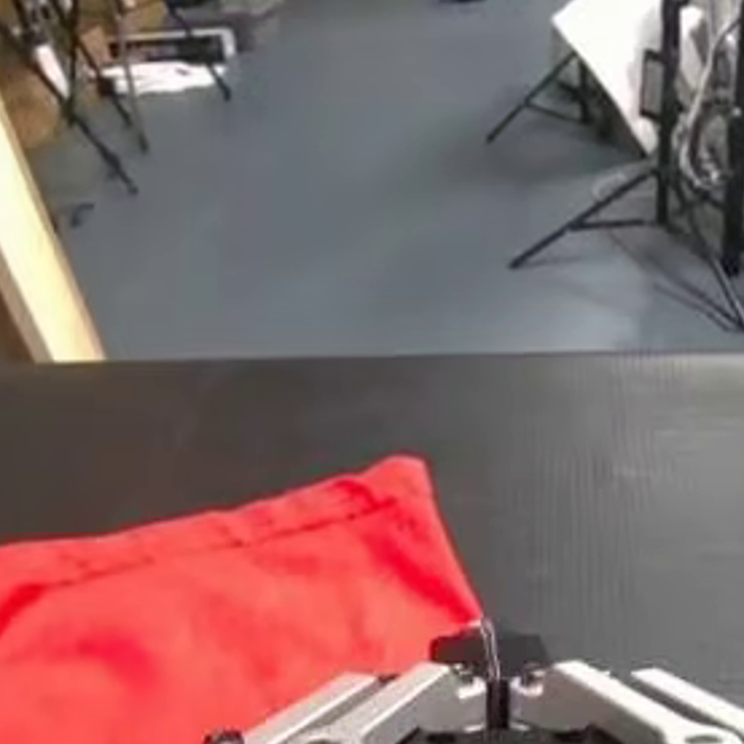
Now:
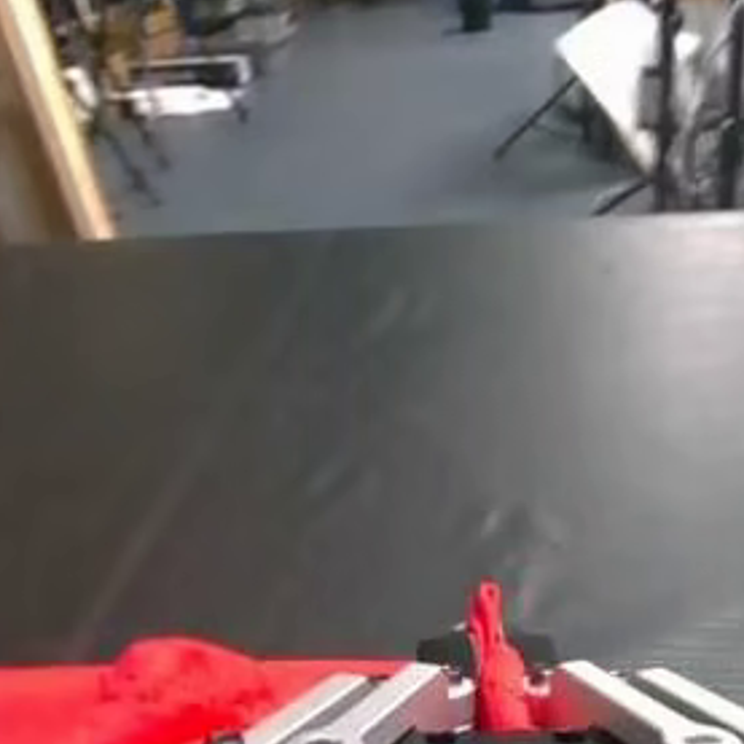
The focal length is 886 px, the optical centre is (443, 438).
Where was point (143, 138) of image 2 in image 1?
[123, 118]
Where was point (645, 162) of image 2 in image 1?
[648, 149]
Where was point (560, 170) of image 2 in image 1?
[556, 156]
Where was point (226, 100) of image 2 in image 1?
[209, 77]
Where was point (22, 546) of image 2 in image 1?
out of view
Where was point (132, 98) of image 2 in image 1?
[112, 75]
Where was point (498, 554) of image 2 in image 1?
out of view
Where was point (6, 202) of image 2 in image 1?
out of view
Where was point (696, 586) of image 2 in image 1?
out of view
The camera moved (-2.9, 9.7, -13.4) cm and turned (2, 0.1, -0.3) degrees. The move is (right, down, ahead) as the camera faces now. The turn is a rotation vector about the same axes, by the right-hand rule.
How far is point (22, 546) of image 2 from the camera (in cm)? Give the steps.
In image 1: out of view, so can't triangulate
Depth by eye ≈ 28.7 cm
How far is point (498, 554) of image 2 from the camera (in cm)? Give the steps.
In image 1: out of view, so can't triangulate
Depth by eye ≈ 26.0 cm
